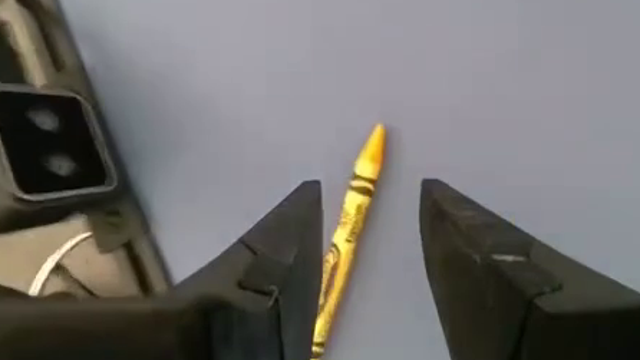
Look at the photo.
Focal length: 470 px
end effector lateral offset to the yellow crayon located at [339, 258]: 0.3in left
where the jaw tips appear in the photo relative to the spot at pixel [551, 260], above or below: above
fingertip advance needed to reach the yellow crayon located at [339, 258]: 1.7in
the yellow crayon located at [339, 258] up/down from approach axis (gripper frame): 1.9in down
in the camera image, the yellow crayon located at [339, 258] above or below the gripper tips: below
